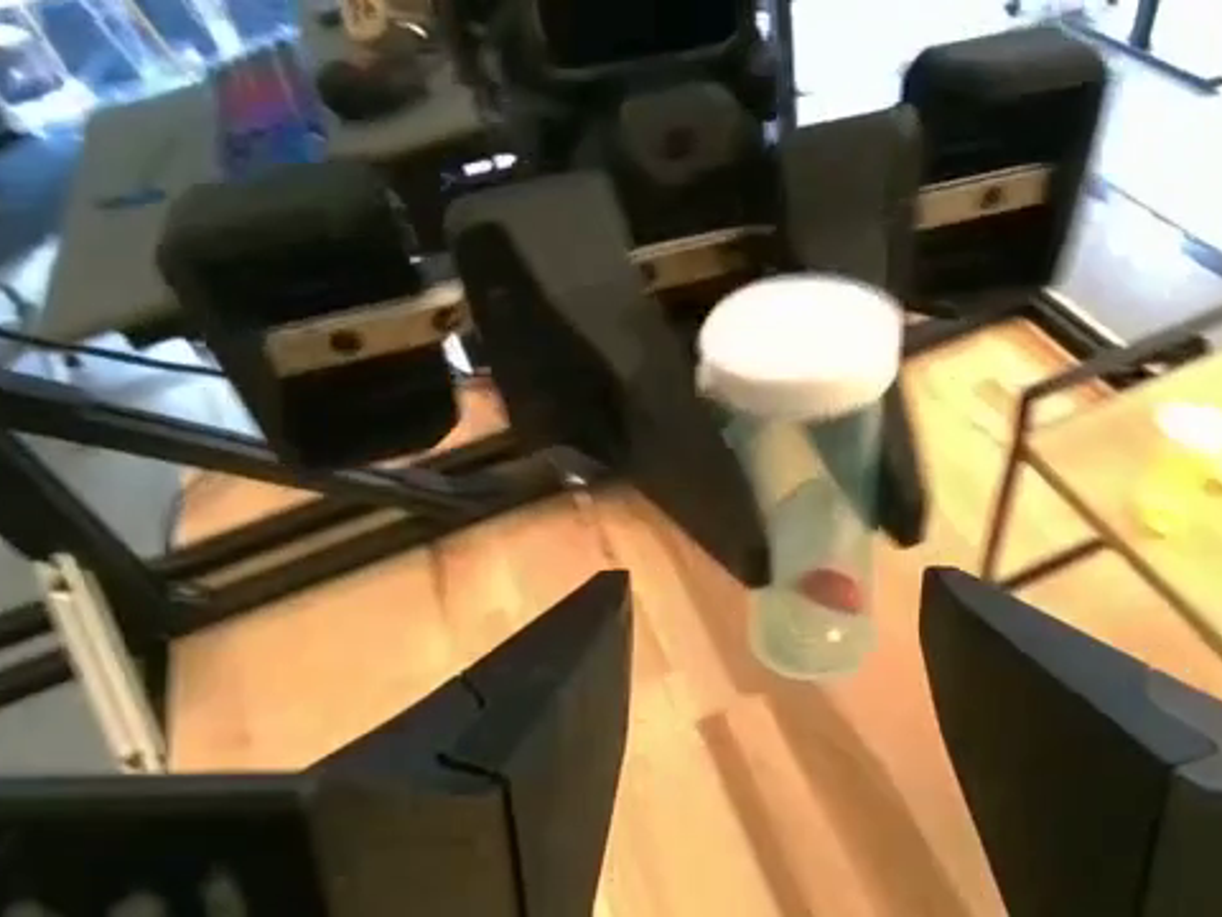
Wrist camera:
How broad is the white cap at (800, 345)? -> ~2.7 centimeters
